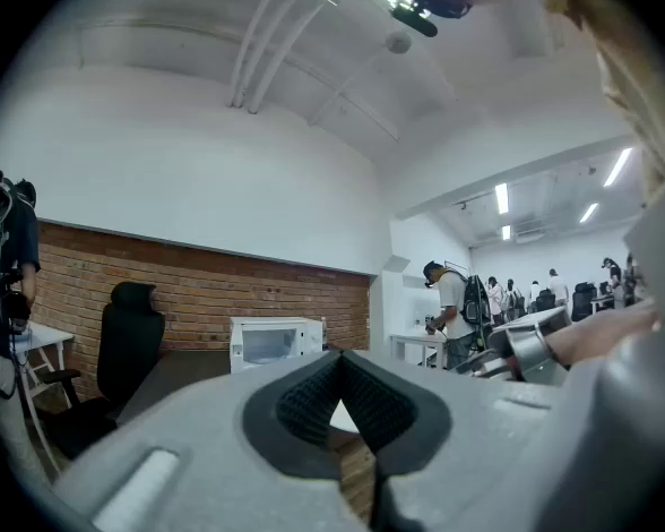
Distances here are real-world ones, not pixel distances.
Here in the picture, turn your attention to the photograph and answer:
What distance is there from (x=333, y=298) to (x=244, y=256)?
2.865 feet

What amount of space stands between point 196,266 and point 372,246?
1.664 metres

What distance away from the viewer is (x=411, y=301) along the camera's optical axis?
2378 millimetres

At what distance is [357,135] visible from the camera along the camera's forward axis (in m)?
1.880

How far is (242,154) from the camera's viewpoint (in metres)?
1.185

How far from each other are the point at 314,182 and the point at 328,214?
34.4 centimetres

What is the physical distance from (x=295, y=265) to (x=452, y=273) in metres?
1.451

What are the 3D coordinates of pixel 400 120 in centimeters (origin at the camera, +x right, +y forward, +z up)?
(86.4, 174.9, 191.6)

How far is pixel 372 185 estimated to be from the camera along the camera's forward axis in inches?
83.79

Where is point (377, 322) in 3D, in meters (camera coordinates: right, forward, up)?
(0.487, 1.774, -0.615)

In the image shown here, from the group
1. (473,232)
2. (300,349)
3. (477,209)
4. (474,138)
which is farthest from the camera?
(473,232)

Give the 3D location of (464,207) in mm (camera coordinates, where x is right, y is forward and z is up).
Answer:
(2630, 2807, 1201)

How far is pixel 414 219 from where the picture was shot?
2.670 metres

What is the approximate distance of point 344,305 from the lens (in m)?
1.693

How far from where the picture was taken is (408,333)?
5.469 ft

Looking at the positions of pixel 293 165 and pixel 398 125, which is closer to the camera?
pixel 293 165

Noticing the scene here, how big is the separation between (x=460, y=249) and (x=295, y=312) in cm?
511.5

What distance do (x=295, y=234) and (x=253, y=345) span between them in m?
0.870

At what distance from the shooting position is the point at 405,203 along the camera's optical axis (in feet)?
5.872

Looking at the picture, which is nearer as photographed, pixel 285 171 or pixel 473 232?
pixel 285 171

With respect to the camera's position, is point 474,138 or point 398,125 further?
point 398,125

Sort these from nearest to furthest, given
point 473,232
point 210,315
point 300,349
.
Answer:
point 300,349
point 210,315
point 473,232

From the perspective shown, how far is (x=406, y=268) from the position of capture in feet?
7.178
